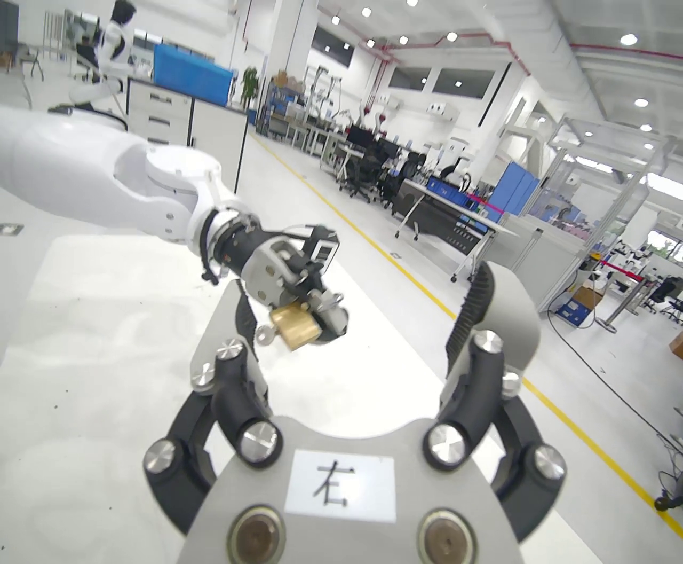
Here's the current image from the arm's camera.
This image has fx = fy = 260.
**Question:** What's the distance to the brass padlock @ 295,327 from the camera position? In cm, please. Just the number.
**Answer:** 24.5

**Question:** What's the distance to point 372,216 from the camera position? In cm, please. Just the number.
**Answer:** 404.9

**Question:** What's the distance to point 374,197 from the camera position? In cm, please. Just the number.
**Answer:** 505.9

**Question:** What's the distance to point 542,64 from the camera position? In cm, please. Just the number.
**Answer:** 383.4

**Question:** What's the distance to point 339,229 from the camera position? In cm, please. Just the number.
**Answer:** 309.8

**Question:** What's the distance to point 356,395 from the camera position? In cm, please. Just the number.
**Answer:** 39.1

